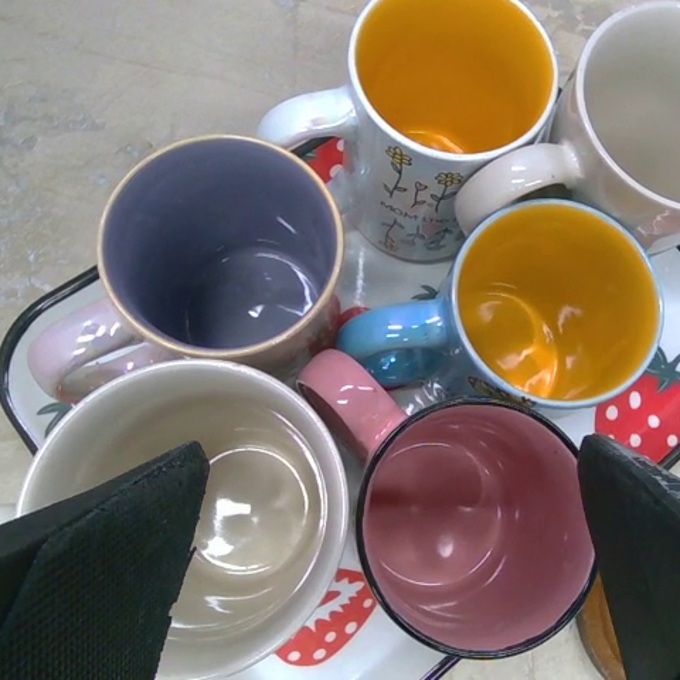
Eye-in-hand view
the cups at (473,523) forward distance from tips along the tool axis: 6 cm
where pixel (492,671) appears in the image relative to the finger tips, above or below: below
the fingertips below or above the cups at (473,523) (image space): above
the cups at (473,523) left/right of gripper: right
